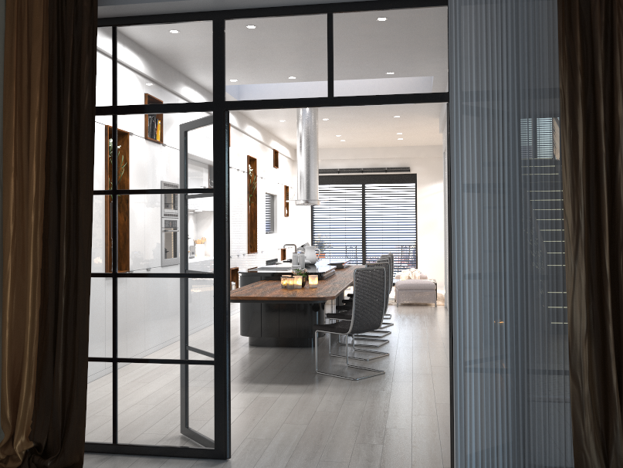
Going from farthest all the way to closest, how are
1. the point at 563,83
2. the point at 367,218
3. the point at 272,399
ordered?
the point at 367,218 → the point at 272,399 → the point at 563,83

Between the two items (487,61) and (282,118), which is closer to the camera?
(487,61)

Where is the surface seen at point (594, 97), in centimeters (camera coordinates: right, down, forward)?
(143, -69, 347)

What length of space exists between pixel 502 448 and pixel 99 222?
105 inches

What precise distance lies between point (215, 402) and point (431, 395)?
2243mm

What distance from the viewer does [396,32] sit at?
156 inches

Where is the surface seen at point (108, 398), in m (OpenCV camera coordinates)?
(-1.26, 1.01, 4.23)

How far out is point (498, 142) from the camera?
3.63 meters

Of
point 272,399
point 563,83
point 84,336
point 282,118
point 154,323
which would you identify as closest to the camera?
point 563,83

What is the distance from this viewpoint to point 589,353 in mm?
3429

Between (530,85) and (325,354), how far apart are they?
4.59 meters

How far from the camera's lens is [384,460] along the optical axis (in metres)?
4.11

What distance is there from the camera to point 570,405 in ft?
11.1

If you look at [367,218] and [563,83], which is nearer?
[563,83]

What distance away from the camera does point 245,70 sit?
13.4 feet

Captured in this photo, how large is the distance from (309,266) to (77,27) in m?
5.70

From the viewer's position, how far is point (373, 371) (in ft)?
21.8

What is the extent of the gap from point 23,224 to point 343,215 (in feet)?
43.4

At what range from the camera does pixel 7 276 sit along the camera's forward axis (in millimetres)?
3938

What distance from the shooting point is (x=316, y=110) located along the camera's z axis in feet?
35.4

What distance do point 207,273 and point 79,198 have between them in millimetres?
862

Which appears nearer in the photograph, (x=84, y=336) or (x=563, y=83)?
(x=563, y=83)

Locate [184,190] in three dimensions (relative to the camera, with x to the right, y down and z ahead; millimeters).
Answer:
(-771, -266, 4139)
